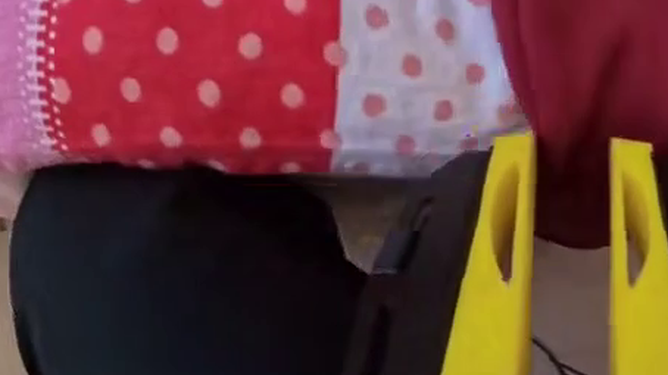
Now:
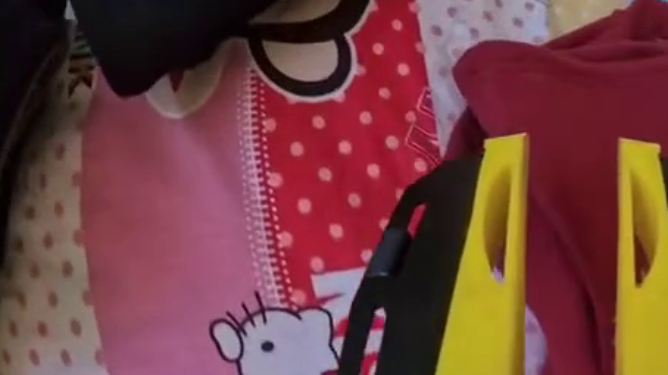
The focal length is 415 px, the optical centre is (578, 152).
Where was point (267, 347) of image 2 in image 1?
out of view
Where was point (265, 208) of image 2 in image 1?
out of view
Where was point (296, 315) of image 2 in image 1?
out of view
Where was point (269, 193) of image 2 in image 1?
out of view
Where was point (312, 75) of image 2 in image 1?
out of view
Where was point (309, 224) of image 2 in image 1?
out of view
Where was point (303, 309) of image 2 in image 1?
out of view
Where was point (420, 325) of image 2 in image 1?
on the gripper
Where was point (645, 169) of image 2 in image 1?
moved
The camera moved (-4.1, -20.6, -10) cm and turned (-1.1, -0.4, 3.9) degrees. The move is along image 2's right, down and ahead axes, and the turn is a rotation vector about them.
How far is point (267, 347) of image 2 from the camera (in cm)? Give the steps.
Same point in image 1: out of view, so can't triangulate
Estimated depth ≈ 14.1 cm
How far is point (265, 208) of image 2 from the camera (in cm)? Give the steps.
Same point in image 1: out of view, so can't triangulate
Estimated depth ≈ 15.9 cm
